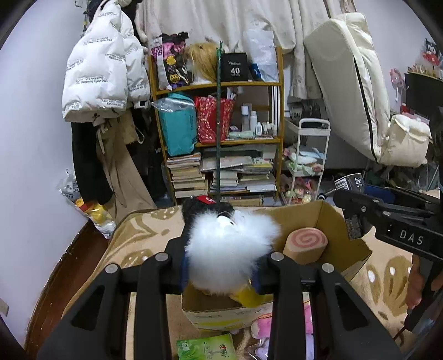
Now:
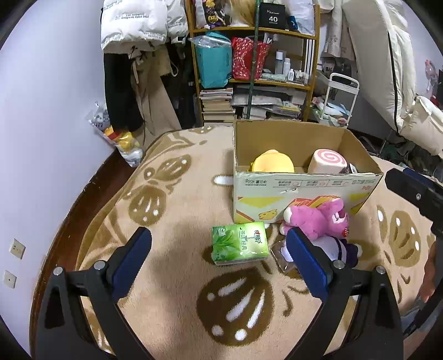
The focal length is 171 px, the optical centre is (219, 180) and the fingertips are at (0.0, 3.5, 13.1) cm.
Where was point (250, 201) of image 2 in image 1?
[209, 323]
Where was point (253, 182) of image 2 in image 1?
[205, 316]
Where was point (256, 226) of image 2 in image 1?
[221, 340]
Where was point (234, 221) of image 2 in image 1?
[199, 332]
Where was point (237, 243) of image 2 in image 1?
[203, 357]
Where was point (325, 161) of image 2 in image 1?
[300, 247]
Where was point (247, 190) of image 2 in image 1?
[201, 320]
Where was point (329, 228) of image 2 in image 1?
[307, 329]
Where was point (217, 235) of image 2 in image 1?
[181, 350]
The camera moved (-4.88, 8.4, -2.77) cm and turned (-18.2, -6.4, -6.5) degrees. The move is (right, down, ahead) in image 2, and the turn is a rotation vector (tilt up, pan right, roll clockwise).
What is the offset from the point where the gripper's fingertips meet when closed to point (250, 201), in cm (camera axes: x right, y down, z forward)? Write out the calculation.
In image 1: (209, 323)
Lens distortion: too large to triangulate
Depth ≈ 22.0 cm
Right of the camera = (x − centre x) × depth / focal length = (250 − 219) × 22.0 / 171 = 4.0 cm
Down from the camera = (y − centre y) × depth / focal length = (201 − 180) × 22.0 / 171 = 2.7 cm
Offset = (right, down, depth) − fingertips = (4.0, 2.7, 22.0) − (0.0, 3.5, 13.1) = (4.0, -0.8, 8.9) cm
Between the fingers? no
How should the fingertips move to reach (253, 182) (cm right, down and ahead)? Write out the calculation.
In image 1: (205, 316)
Lens distortion: too large to triangulate
Depth ≈ 19.3 cm
Right of the camera = (x − centre x) × depth / focal length = (253 − 219) × 19.3 / 171 = 3.8 cm
Down from the camera = (y − centre y) × depth / focal length = (182 − 180) × 19.3 / 171 = 0.2 cm
Offset = (right, down, depth) − fingertips = (3.8, 0.2, 19.3) − (0.0, 3.5, 13.1) = (3.8, -3.3, 6.2) cm
Between the fingers? no
